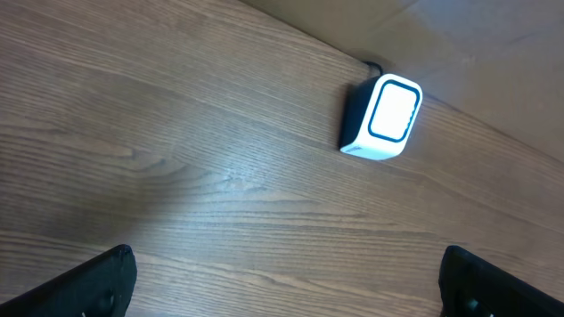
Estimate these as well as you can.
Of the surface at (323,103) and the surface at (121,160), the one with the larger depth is the surface at (323,103).
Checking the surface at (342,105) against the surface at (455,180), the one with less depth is the surface at (342,105).
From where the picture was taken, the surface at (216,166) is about 41 cm away.
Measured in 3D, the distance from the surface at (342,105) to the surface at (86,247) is 42 cm.
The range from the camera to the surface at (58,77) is 34 cm.
